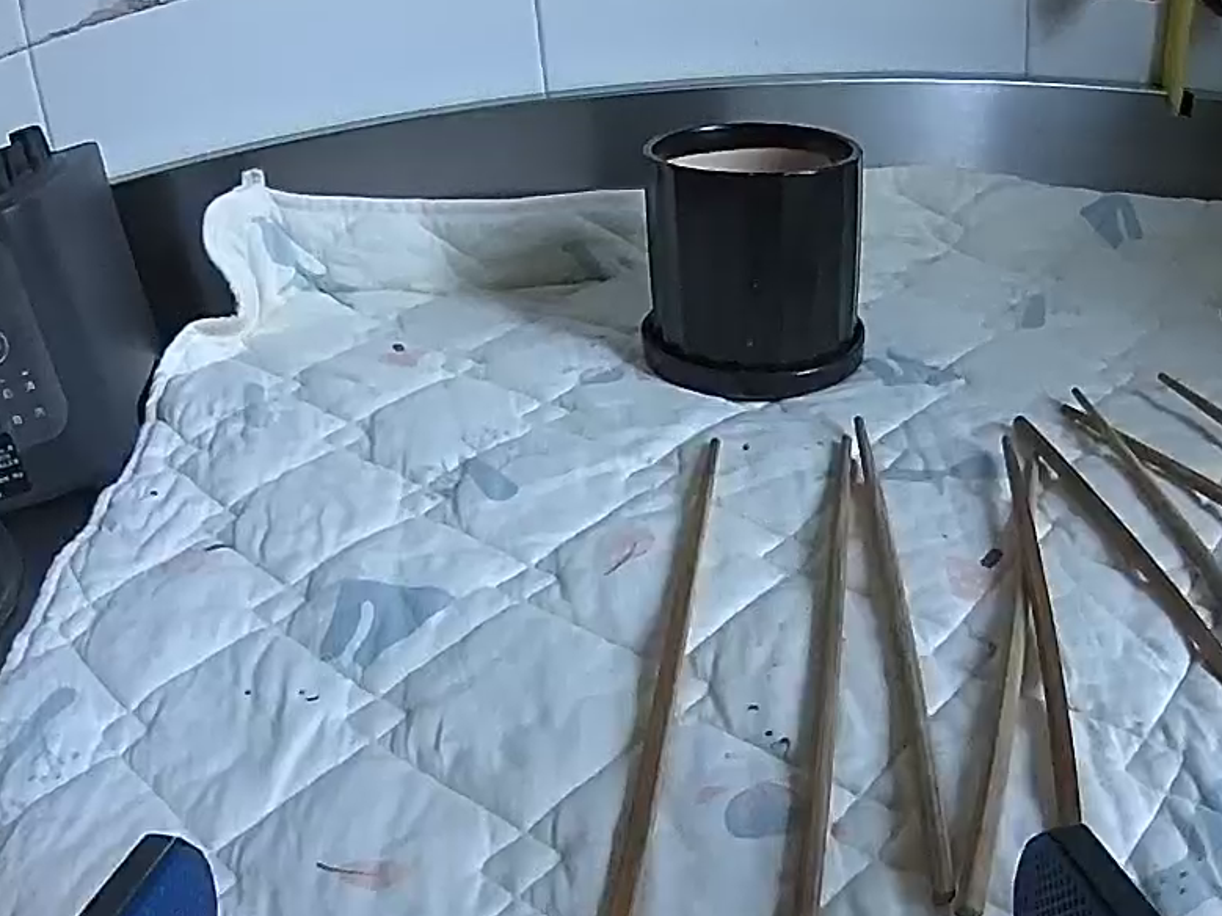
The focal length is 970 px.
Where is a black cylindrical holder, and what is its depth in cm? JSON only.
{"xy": [755, 264], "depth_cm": 41.6}
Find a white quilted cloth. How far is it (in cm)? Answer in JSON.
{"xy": [328, 722], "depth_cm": 30.2}
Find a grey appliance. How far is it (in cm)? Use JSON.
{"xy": [14, 342], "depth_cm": 39.0}
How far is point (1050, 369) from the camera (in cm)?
45.5
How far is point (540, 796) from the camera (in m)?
0.275
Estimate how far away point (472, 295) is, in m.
0.572
